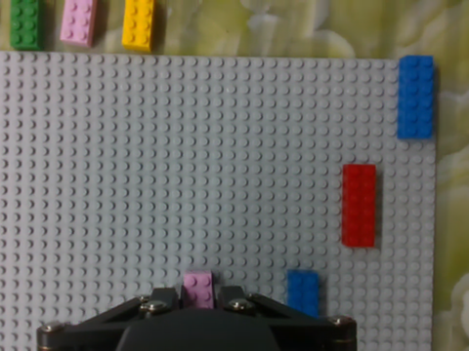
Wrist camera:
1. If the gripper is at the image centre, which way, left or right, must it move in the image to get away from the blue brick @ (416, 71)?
left
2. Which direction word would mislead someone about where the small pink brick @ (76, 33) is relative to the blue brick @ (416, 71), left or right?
right
